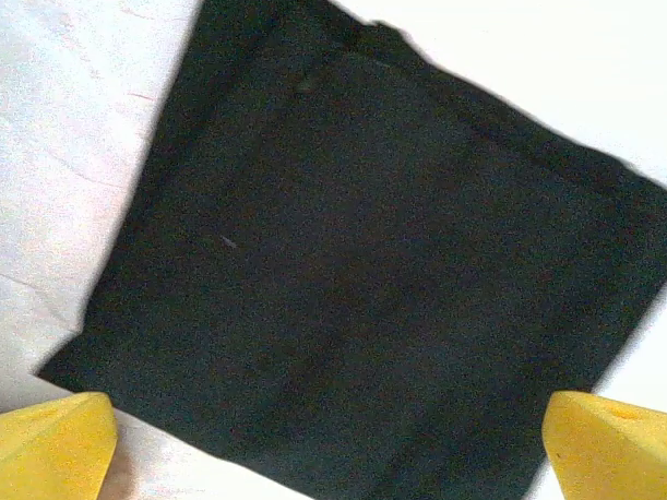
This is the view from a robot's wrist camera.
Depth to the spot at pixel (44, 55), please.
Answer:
Around 18 centimetres.
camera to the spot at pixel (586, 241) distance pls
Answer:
The depth is 18 centimetres.
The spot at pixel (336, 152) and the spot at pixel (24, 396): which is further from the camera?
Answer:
The spot at pixel (24, 396) is more distant.
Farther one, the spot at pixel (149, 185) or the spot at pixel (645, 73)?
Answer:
The spot at pixel (645, 73), it's more distant.
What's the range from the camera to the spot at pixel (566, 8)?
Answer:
The depth is 20 centimetres.
